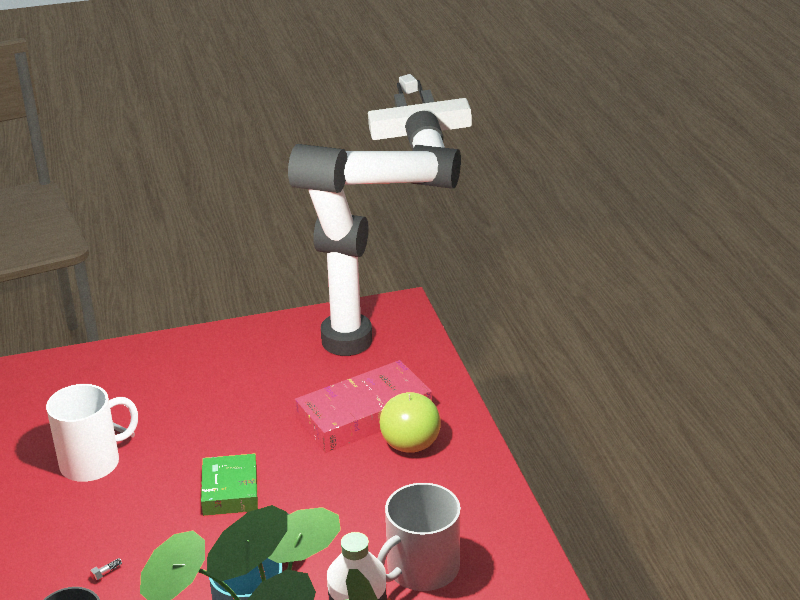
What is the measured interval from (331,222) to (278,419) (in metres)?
0.292

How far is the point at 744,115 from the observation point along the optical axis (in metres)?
4.662

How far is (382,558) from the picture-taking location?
4.980 feet

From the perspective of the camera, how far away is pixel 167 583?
110.3 centimetres

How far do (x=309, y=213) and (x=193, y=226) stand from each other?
369mm

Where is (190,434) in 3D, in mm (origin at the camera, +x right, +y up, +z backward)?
(-296, -190, -1825)

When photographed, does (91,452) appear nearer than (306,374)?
Yes

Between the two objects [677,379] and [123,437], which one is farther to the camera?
[677,379]

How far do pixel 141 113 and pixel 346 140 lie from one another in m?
0.809

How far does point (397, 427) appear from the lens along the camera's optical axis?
1.739 metres

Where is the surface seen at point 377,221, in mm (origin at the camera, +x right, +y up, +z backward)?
(-71, 248, -4078)

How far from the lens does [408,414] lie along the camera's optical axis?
1739 mm

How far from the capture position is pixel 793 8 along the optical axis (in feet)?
18.123

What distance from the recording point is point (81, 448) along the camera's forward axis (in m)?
1.715

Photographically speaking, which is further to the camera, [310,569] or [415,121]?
[415,121]

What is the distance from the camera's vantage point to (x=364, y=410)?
5.917ft

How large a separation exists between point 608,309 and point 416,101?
150.1cm
